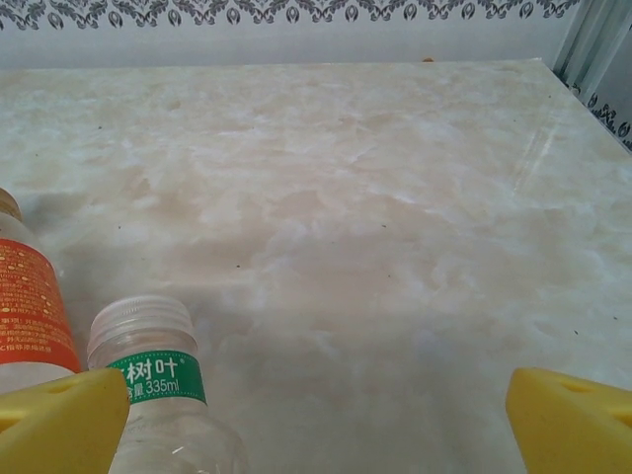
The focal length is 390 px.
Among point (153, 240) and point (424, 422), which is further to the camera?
point (153, 240)

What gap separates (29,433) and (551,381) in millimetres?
98

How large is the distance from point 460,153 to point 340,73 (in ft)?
0.534

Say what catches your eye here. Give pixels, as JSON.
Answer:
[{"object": "clear green-labelled bottle", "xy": [149, 386]}]

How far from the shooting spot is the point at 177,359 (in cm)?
14.2

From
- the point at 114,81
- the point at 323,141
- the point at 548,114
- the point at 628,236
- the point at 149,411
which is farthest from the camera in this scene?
the point at 114,81

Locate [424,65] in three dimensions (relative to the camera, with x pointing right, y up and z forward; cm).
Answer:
(11.2, 18.3, 40.2)

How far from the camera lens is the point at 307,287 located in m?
0.215

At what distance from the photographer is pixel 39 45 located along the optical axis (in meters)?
0.402

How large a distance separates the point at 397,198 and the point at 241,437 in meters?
0.173

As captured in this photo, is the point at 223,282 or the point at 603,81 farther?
the point at 603,81

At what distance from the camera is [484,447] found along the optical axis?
15.9cm

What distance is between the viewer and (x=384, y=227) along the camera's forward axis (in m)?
0.245

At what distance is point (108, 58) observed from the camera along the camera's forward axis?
0.414 metres

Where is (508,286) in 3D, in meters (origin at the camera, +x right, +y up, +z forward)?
(0.106, -0.025, 0.214)

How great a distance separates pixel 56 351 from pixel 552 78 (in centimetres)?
45.5

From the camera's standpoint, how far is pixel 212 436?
129 mm

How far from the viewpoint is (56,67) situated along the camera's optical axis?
0.418 m
